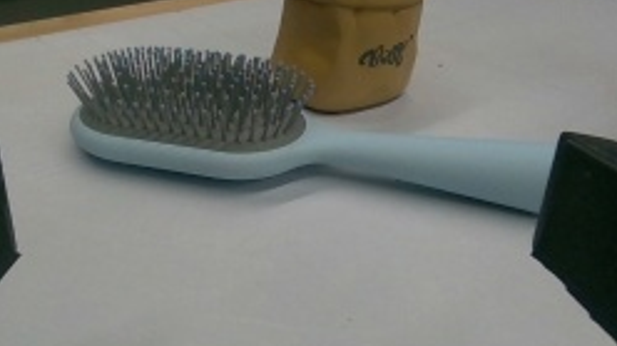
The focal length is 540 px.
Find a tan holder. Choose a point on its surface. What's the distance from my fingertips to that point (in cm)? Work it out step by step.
Where the fingertips would meet: pixel (271, 161), depth ≈ 10.8 cm
Tan holder: pixel (347, 38), depth ≈ 27.9 cm
Forward = object depth - fingertip depth = 27.9 - 10.8 = 17.1 cm
Right of the fingertips ≈ 4.7 cm
Down from the fingertips ≈ -7.1 cm
Straight-line distance = sqrt(forward^2 + right^2 + down^2) = sqrt(17.1^2 + 4.7^2 + (-7.1)^2) = 19.1 cm
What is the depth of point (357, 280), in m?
0.20
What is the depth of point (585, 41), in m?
0.42
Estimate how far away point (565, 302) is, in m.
0.19
